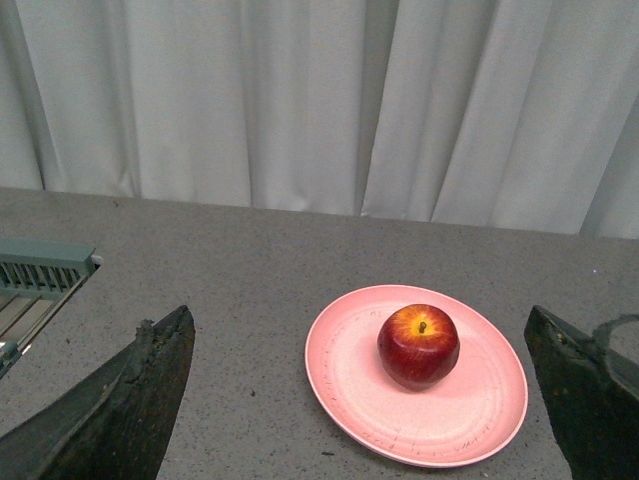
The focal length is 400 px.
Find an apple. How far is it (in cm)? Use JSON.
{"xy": [418, 345], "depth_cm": 37.4}
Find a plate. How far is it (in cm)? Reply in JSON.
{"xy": [349, 391], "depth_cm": 40.5}
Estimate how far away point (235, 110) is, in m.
0.638
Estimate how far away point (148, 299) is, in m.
0.516
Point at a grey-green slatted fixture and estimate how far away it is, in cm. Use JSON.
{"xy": [40, 271], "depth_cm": 59.7}
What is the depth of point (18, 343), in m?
0.479
